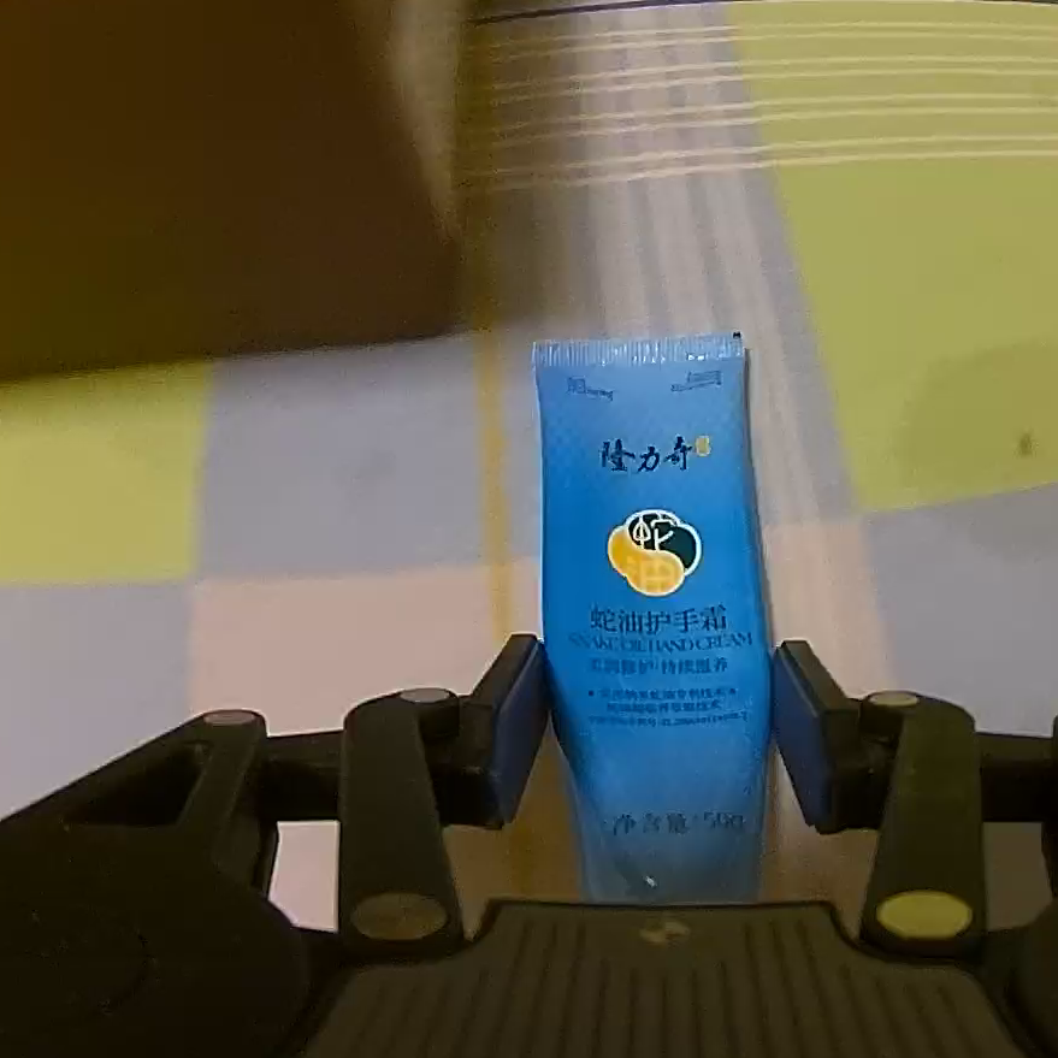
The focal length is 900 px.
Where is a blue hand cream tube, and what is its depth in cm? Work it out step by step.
Pixel: (655, 592)
Endpoints: (543, 625), (765, 615)
Apparent size = sqrt((765 - 543)**2 + (625 - 615)**2) = 222 px
Actual size ~ 3.8 cm
Depth = focal length * actual size / apparent size = 900 * 3.8 / 222 = 15.4 cm
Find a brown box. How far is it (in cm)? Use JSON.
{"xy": [187, 141], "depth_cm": 13.2}
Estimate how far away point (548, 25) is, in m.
0.249
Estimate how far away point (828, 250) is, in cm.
21.6
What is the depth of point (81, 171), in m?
0.133
